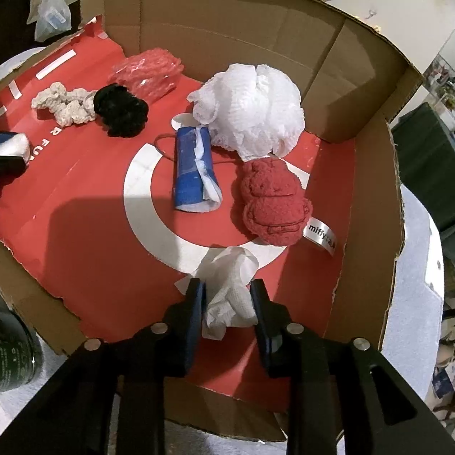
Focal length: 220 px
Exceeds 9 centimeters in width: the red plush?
No

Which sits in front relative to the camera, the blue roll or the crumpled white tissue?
The crumpled white tissue

